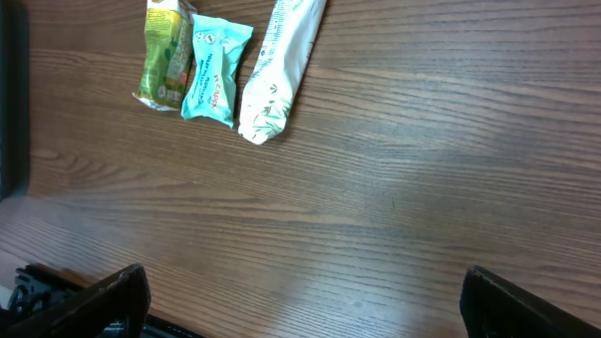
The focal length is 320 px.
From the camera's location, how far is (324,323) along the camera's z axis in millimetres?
379

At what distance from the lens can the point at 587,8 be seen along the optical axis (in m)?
0.280

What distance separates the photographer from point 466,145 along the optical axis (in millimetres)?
319

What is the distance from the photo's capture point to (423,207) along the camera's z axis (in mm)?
336

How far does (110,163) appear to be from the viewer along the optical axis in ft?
1.585

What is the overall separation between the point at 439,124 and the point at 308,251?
202 mm

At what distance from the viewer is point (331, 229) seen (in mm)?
371

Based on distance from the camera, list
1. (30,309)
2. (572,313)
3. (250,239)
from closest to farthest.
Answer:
(572,313) < (250,239) < (30,309)

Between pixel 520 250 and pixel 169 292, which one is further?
pixel 169 292

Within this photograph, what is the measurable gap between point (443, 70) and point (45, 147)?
1.986 ft

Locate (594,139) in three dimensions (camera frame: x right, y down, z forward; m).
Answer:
(0.263, -0.027, 0.283)

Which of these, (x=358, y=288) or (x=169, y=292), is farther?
(x=169, y=292)

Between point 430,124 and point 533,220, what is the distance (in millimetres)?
132

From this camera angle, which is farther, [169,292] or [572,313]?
[169,292]

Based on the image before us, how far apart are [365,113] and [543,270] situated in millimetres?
229

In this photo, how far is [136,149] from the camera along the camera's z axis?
0.465 m

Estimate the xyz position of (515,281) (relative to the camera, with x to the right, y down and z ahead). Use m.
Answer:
(0.209, 0.109, 0.310)

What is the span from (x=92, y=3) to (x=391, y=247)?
544 millimetres

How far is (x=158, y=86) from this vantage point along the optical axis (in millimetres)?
382

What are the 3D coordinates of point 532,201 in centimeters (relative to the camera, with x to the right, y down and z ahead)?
(22.0, 3.1, 30.2)

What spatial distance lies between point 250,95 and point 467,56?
228 millimetres

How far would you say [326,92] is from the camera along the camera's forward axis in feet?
1.195

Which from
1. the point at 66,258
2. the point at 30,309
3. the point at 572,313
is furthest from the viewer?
the point at 66,258
